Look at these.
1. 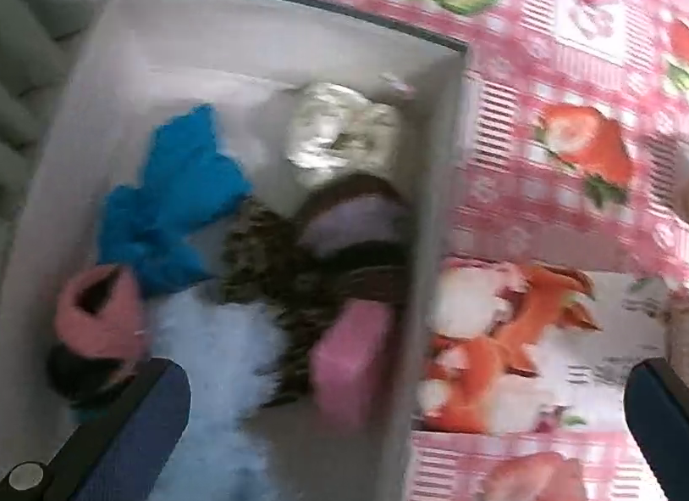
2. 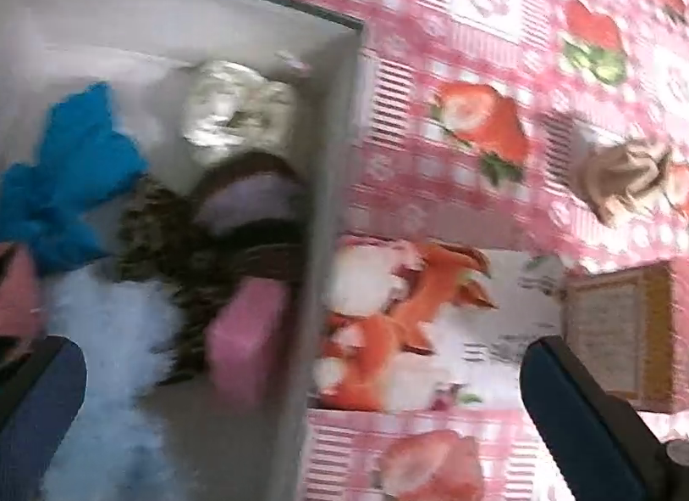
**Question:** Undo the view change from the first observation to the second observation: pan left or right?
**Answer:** left

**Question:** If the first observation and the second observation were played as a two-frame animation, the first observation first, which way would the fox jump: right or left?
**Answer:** left

